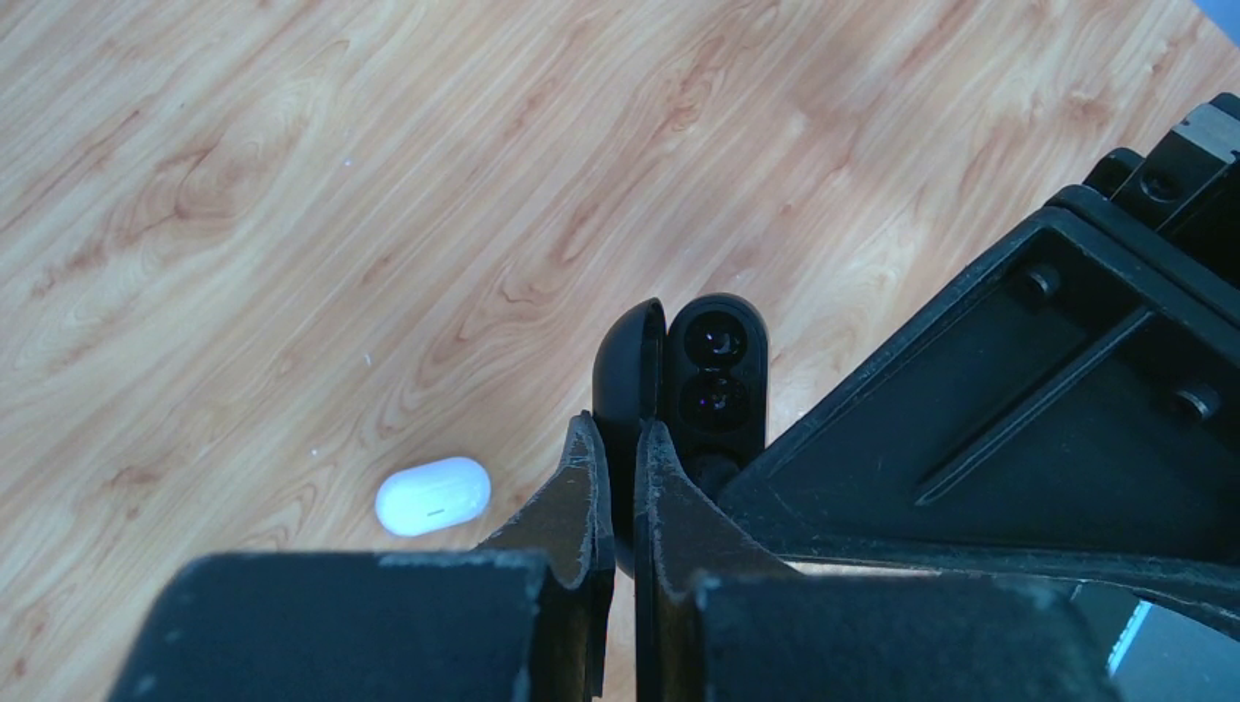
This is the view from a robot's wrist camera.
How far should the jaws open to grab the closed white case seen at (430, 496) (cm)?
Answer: Approximately 3.9 centimeters
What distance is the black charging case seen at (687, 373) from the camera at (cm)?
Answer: Approximately 14.4 centimeters
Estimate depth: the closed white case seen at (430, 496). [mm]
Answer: Approximately 375 millimeters
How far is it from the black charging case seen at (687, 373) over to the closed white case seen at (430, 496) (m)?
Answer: Approximately 0.277 meters
